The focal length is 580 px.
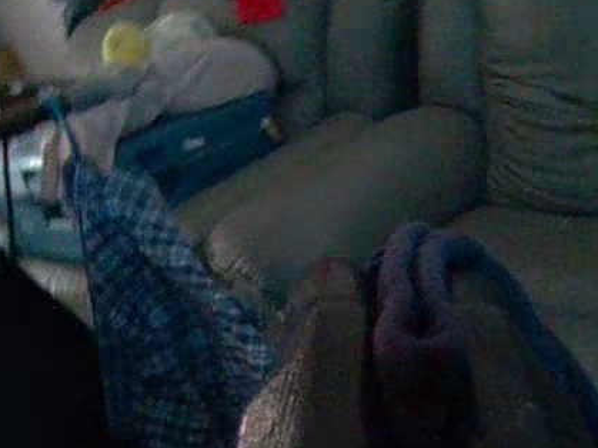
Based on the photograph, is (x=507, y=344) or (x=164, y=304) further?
(x=164, y=304)

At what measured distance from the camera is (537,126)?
0.90m

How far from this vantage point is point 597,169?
849 millimetres

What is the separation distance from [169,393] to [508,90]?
72.6 cm

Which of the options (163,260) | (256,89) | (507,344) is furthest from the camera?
(256,89)

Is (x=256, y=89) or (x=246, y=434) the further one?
(x=256, y=89)

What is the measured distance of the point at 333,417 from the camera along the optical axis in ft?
0.19

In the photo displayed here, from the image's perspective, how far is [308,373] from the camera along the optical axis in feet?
0.21

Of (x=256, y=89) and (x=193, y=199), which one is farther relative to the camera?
(x=256, y=89)

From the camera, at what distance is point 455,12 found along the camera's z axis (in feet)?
3.38

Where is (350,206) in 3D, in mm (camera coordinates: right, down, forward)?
(75, -25, 842)

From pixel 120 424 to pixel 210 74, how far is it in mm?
732

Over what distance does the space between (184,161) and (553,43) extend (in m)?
0.64

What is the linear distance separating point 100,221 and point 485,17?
76.2 cm

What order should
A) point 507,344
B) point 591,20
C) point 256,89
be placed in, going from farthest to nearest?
point 256,89
point 591,20
point 507,344

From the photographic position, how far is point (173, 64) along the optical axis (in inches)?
41.80

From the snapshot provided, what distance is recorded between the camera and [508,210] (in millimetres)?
927

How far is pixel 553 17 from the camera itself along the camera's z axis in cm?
87.0

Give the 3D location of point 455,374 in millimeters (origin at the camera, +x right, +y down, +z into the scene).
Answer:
(17, 16, 61)

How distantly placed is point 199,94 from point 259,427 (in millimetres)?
1080

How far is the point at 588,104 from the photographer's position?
0.85m

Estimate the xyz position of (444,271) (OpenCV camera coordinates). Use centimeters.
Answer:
(1.9, 0.6, 7.6)

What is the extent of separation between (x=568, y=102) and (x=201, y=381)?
69.5 cm
